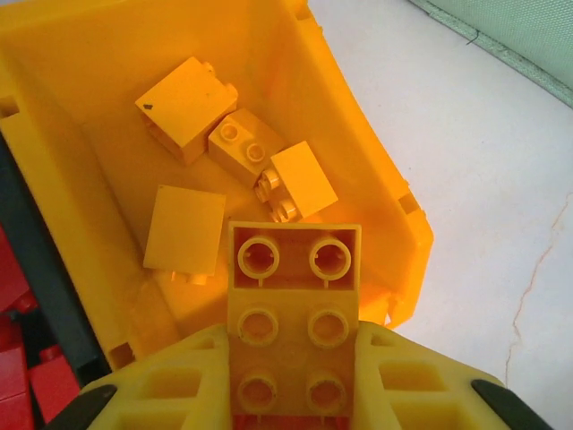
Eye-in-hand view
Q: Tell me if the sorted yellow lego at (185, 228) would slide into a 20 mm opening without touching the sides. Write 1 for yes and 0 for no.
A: 0
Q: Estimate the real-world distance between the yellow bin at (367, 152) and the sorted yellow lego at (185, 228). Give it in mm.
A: 87 mm.
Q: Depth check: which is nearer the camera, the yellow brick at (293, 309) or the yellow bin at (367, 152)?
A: The yellow brick.
